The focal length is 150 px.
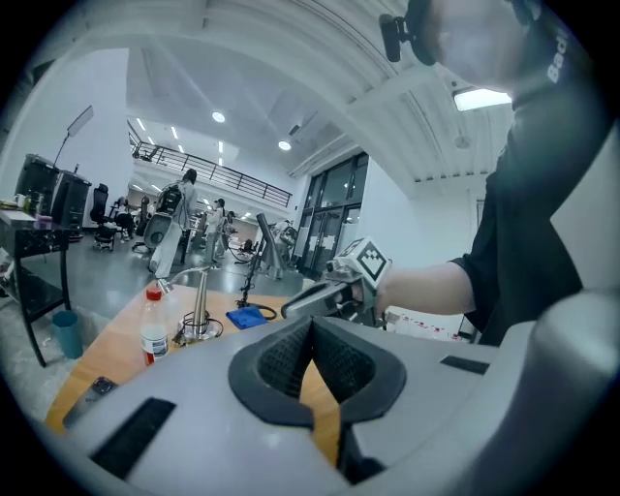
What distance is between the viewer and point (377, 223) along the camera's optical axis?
2.934m

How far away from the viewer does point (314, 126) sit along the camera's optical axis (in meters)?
3.546

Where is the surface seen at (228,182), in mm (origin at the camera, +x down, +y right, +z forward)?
(-2417, -3082, 4805)

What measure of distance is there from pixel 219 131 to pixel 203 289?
598.9 centimetres

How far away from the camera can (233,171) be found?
479.5 cm

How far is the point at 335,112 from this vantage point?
1228 millimetres

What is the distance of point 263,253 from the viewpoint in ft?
2.350

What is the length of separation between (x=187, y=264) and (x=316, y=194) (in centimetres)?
470.3

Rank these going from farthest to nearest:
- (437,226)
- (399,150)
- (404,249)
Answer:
(404,249), (437,226), (399,150)

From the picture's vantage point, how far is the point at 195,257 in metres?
3.160

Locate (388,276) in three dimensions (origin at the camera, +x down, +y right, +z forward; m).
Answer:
(0.052, 0.139, 0.238)

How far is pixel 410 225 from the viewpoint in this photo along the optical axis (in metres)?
2.366

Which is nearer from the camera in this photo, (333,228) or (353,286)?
(353,286)

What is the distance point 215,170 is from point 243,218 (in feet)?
6.899

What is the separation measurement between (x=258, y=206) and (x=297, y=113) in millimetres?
3560

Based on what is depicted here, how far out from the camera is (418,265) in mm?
2118

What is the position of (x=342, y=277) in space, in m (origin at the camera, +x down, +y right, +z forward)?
(0.051, 0.053, 0.237)

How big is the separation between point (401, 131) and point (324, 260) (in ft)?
11.909

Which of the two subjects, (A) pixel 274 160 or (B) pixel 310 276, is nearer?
(B) pixel 310 276

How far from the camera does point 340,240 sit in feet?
13.500

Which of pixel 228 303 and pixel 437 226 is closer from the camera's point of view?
pixel 228 303

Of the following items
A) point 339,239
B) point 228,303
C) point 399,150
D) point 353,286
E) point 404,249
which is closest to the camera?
point 353,286

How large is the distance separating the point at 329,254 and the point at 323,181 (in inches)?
112.31
